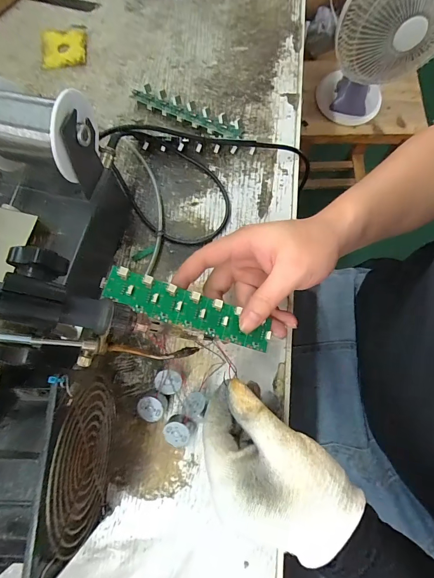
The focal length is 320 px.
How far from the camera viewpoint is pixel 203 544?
269 millimetres

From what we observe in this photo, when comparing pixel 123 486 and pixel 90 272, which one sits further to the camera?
pixel 90 272

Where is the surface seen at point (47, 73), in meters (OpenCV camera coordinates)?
(-0.212, -0.270, 0.408)

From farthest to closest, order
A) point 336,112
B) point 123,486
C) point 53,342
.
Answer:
point 336,112, point 123,486, point 53,342

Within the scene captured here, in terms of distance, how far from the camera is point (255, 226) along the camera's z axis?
0.268 meters

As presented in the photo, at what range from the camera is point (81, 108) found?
24.8 centimetres

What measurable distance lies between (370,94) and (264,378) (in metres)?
0.714

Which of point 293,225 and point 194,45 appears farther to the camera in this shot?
point 194,45

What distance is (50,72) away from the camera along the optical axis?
0.408 meters

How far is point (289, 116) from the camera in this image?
384mm

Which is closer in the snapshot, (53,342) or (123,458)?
(53,342)

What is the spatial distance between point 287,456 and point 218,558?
5.28 inches

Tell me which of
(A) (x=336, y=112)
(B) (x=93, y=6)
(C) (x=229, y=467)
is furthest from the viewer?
(A) (x=336, y=112)

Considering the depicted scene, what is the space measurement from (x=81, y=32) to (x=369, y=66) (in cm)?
48.4

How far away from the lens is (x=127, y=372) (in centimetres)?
30.9

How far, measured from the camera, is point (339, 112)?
74.2cm

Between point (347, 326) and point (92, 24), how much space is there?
51.9 centimetres

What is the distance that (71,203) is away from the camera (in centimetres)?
28.4

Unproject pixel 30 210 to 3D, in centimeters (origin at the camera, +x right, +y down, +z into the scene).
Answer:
(-15.9, -6.7, 27.8)

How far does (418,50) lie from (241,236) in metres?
0.600

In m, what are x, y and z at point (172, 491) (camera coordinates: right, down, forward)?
(-0.039, 0.175, 0.280)

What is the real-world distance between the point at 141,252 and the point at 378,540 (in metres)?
0.302

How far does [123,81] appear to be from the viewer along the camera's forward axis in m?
0.404
